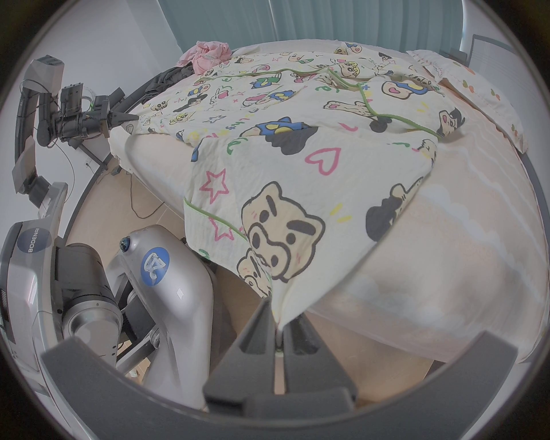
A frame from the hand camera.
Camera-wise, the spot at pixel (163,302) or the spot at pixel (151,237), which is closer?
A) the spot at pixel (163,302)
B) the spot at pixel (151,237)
A
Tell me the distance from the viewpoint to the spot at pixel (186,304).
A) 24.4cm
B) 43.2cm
A
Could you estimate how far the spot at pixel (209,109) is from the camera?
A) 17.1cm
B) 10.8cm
A
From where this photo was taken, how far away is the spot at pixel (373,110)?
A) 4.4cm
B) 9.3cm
B
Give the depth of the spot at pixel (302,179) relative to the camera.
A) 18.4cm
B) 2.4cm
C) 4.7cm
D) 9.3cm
D
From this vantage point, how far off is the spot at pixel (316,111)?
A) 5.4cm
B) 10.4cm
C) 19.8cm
B
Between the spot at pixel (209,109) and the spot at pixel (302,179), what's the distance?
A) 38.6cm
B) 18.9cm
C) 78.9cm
B
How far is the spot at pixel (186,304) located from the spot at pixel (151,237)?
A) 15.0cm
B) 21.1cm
B
